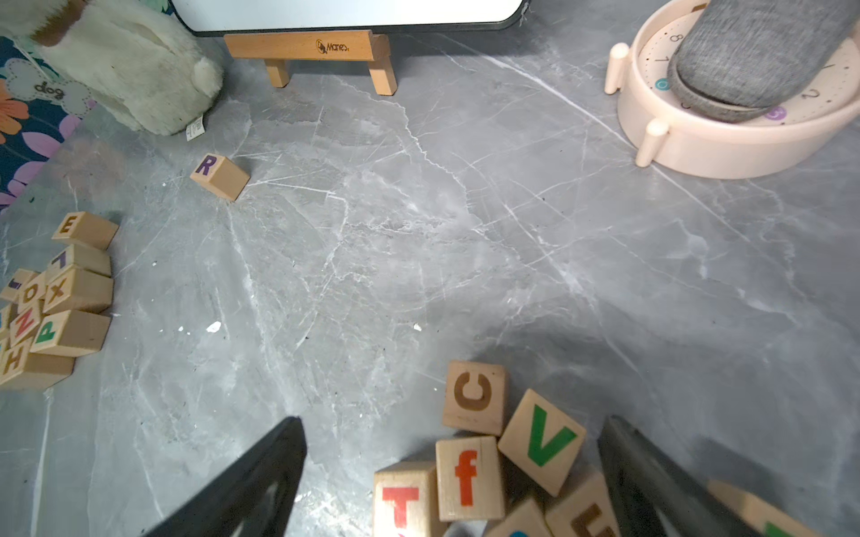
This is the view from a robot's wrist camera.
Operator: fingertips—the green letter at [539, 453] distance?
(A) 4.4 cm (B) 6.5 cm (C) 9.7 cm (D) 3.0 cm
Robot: B
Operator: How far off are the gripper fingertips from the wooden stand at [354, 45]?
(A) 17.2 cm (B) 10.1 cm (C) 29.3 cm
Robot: C
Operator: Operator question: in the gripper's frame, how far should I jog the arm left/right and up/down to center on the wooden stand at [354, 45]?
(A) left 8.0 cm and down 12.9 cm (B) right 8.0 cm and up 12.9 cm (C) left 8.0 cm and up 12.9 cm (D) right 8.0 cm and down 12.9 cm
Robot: C
